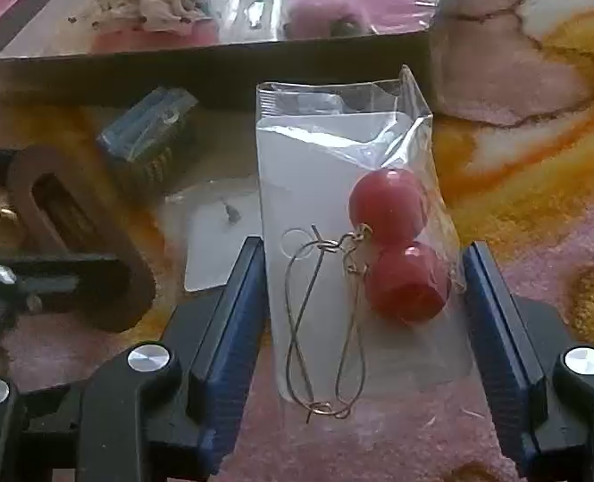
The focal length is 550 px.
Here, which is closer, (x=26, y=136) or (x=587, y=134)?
(x=587, y=134)

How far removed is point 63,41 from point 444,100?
9.71 inches

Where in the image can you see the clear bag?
[348,177]

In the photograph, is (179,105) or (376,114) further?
(179,105)

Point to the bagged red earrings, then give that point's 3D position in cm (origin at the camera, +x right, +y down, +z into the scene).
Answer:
(397, 247), at (1.9, 0.2, 10.6)

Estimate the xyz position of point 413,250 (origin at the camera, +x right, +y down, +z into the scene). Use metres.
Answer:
(0.022, 0.002, 0.105)

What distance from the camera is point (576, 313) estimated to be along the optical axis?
14.8 cm

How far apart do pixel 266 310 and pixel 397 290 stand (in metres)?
0.03

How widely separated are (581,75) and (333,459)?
0.583 ft

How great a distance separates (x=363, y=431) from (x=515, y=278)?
66 mm

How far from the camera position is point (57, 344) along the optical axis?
0.19 meters

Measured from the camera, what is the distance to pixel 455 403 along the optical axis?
0.469ft

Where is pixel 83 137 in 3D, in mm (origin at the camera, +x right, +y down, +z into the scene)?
(-114, -49, 271)

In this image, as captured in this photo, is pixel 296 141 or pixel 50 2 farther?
pixel 50 2

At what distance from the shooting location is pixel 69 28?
0.32m

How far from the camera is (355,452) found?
0.14 metres

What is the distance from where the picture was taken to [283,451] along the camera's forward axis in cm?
14.9

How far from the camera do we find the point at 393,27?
24.6 cm

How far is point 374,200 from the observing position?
11.0 cm
